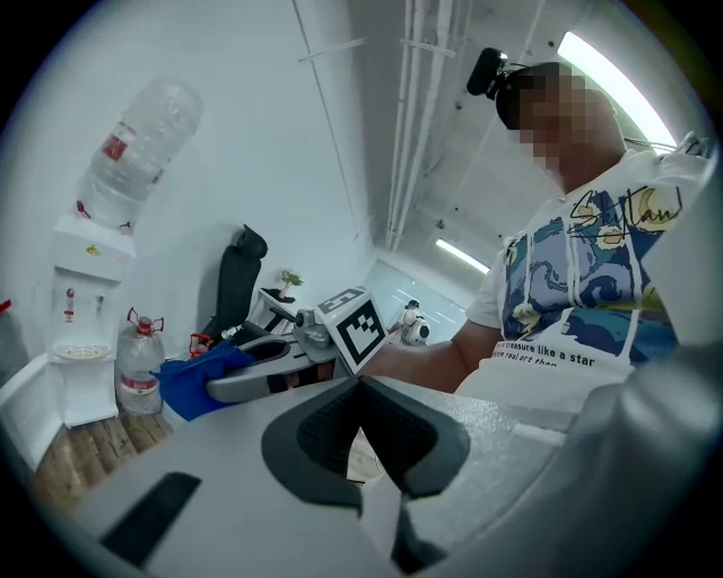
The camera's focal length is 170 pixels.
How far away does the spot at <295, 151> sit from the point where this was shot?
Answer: 969 mm, roughly.
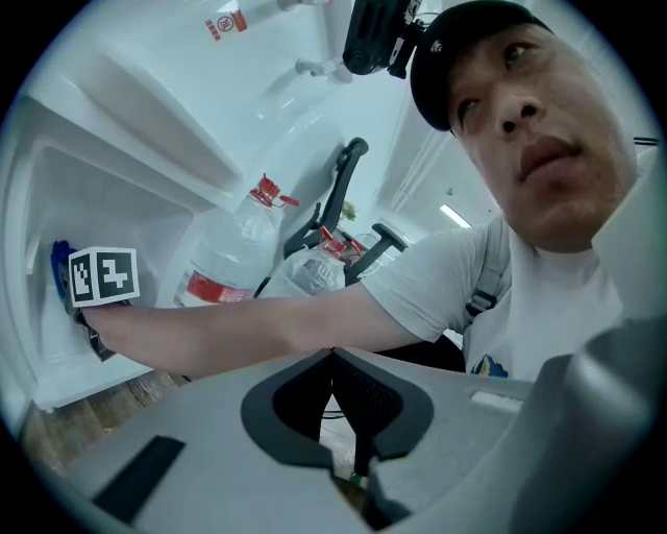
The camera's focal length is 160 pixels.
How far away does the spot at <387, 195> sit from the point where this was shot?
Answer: 3382 mm, roughly.
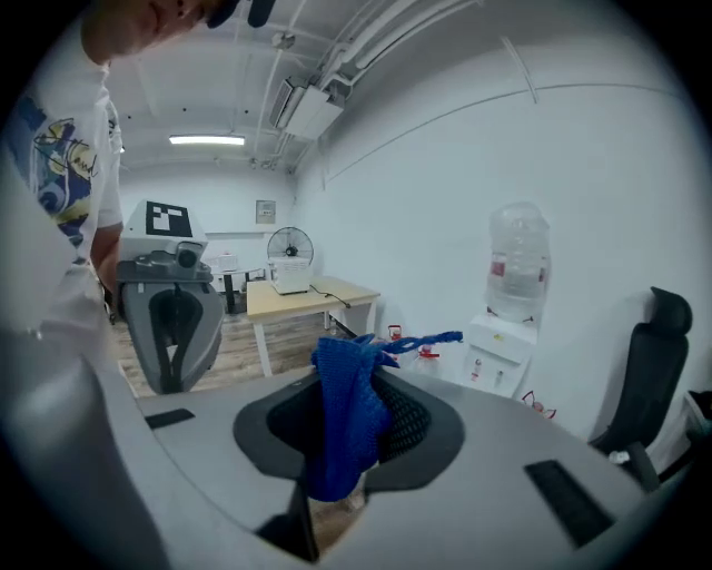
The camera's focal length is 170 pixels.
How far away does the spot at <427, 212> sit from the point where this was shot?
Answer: 1128 mm, roughly.
